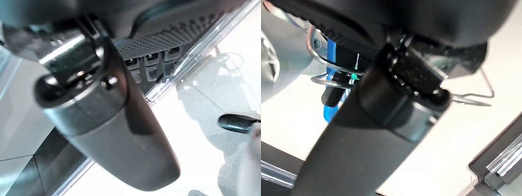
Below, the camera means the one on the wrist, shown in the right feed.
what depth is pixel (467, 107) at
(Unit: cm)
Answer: approximately 79.5 centimeters
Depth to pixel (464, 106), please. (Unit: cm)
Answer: approximately 78.3 centimeters
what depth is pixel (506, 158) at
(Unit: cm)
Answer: approximately 86.4 centimeters
